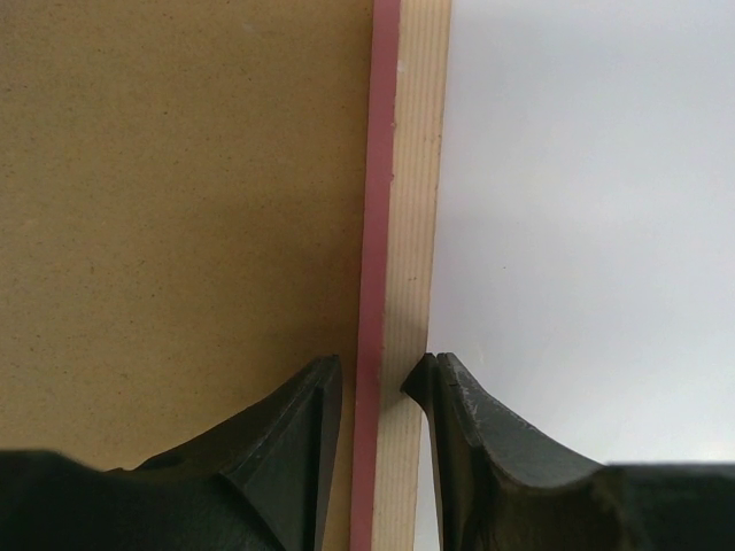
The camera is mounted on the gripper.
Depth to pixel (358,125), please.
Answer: about 15.0 cm
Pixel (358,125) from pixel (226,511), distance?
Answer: about 11.6 cm
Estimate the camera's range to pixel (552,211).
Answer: about 18.0 cm
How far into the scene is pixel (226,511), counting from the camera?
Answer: about 6.3 cm
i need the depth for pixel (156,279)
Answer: about 14.0 cm
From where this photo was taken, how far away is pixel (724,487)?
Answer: about 3.0 cm
